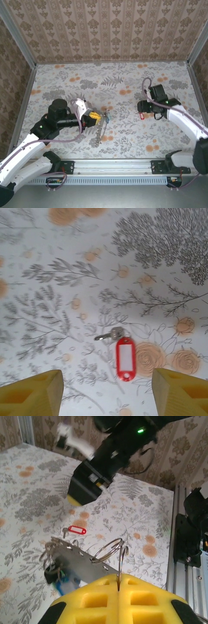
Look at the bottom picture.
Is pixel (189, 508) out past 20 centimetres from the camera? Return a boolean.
true
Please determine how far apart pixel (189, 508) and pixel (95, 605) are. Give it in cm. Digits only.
41.7
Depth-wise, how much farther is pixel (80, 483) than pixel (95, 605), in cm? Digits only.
23.4
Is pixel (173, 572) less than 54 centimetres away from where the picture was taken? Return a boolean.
true
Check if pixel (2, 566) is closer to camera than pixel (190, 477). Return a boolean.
true
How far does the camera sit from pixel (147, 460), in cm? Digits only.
70.4
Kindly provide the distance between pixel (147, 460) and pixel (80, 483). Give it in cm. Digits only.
49.4
